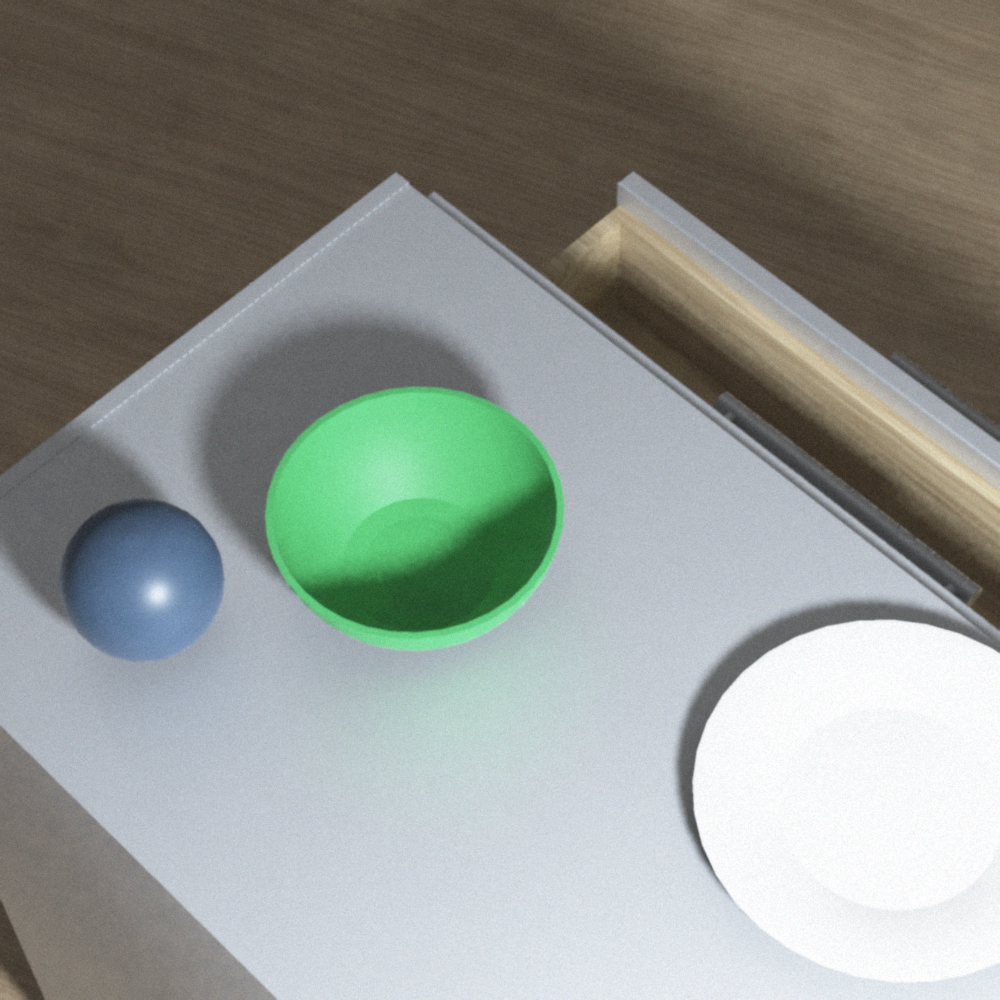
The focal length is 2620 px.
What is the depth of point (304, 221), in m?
1.92
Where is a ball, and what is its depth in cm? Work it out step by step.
Position in the image: (141, 580)
Edge pixels: (84, 638), (200, 522)
Size in the image = √((200 - 84)² + (638 - 522)²) = 164 px
Physical size ≈ 6.6 cm
Distance from the camera = focal length · physical size / size in the image = 2620 · 6.6 / 164 = 105.4 cm
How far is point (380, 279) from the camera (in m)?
1.21
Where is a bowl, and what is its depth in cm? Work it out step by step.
Position in the image: (415, 517)
Edge pixels: (286, 452), (541, 580)
Size in the image = √((541 - 286)² + (580 - 452)²) = 285 px
Physical size ≈ 12.4 cm
Distance from the camera = focal length · physical size / size in the image = 2620 · 12.4 / 285 = 114.0 cm
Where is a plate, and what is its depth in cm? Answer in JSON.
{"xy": [862, 798], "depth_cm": 105.3}
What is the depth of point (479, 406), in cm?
111.0
